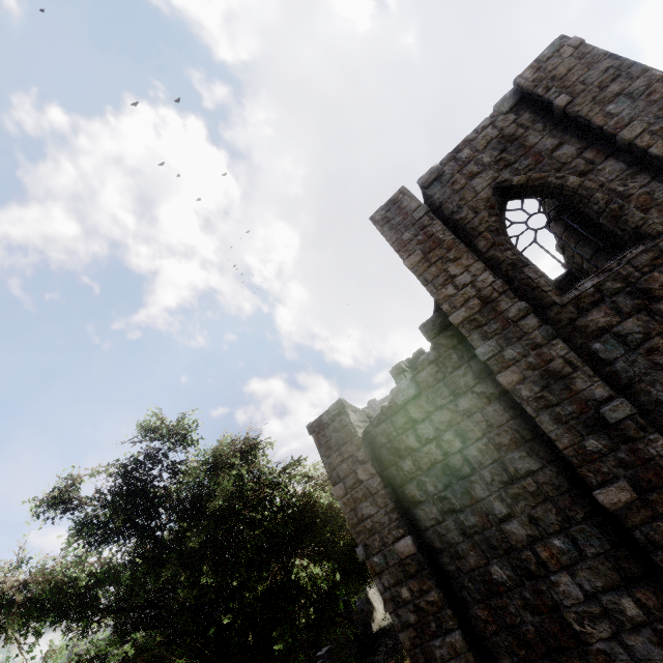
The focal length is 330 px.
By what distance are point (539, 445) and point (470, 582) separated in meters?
2.98

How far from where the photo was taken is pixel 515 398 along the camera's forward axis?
21.1ft

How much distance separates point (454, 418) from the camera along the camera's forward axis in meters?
7.28

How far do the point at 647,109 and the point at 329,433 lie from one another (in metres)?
9.59

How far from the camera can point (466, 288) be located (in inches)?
295

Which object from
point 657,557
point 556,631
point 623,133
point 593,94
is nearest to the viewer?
point 657,557

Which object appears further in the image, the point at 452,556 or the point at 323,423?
the point at 323,423

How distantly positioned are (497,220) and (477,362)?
3477mm

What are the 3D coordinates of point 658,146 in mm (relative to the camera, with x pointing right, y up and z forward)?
(6085, 3443, 6172)

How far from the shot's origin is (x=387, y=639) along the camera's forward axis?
22641 mm

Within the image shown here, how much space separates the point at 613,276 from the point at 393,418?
531 centimetres

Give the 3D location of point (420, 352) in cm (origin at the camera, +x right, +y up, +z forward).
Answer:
(499, -120, 1867)

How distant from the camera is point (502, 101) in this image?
8453mm

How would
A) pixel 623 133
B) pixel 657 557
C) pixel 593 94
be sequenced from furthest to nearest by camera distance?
1. pixel 593 94
2. pixel 623 133
3. pixel 657 557

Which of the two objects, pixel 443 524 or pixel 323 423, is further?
pixel 323 423

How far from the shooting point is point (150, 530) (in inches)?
399

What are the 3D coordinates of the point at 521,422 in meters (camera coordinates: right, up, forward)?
(3.76, -1.79, 6.55)

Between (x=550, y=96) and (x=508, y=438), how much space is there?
25.2ft

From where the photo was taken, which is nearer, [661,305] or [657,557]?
[657,557]

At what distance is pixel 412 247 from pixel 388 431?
15.4ft

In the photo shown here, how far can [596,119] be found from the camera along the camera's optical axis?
688 cm

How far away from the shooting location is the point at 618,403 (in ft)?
18.1

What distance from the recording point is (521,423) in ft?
21.5
